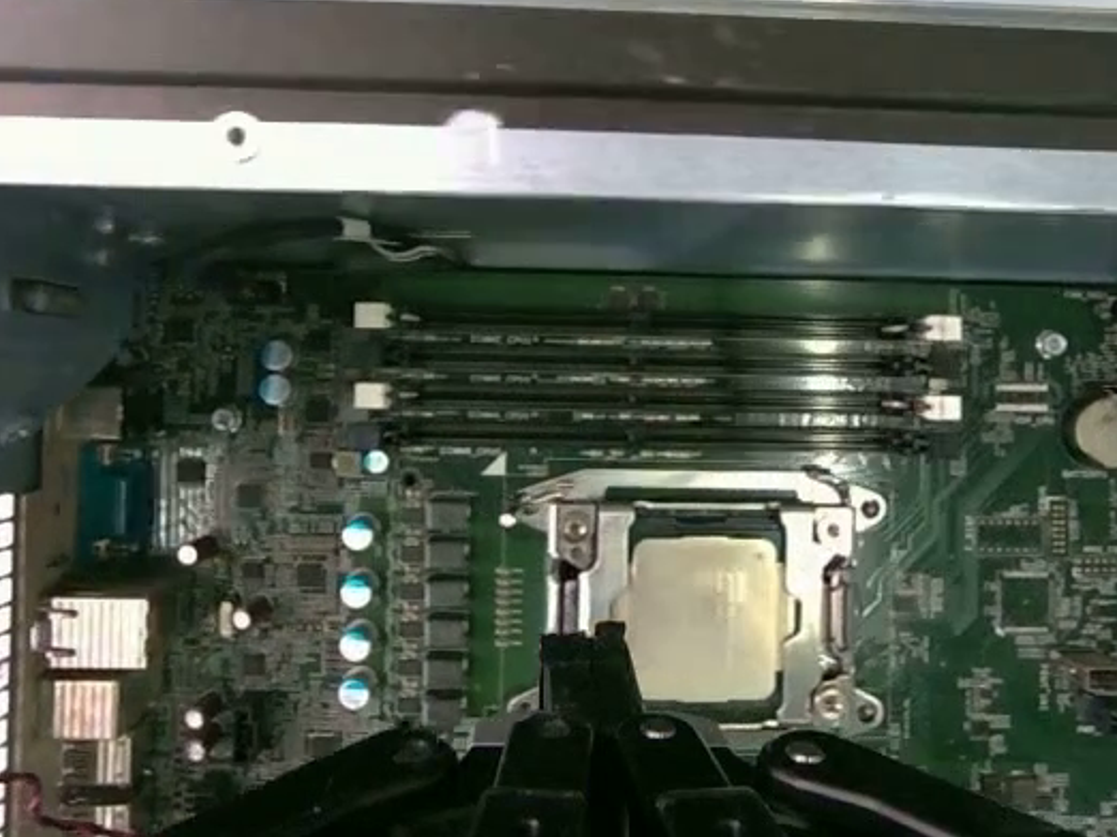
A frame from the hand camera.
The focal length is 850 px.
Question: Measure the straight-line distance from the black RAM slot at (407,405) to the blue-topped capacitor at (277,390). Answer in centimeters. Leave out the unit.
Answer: 3.4

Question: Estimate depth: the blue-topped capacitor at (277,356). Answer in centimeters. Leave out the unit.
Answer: 22.0

